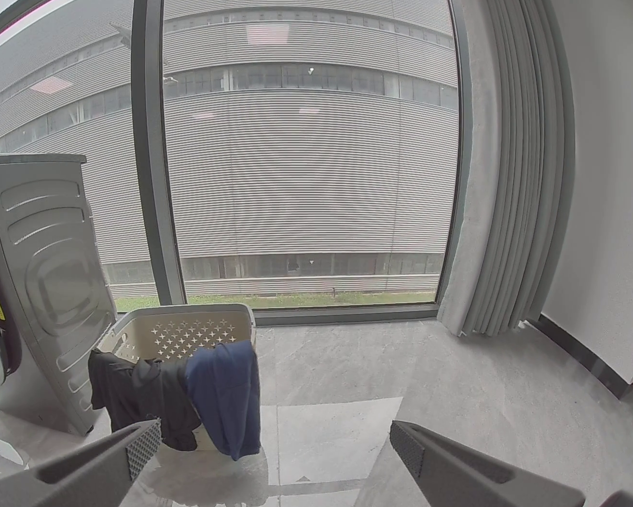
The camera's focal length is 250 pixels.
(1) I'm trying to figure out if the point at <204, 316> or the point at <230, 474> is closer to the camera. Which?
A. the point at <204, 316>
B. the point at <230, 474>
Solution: B. the point at <230, 474>
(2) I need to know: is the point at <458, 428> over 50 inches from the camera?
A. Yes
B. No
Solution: B. No
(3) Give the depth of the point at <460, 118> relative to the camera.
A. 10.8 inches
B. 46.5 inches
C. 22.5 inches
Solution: B. 46.5 inches
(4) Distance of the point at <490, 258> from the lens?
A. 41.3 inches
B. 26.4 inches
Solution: A. 41.3 inches
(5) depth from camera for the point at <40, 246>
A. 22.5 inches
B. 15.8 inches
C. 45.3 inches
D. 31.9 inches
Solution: B. 15.8 inches
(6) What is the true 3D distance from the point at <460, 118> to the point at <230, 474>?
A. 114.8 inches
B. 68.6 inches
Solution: B. 68.6 inches
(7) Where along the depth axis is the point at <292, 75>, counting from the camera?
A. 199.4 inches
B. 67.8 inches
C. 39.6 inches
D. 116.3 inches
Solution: C. 39.6 inches
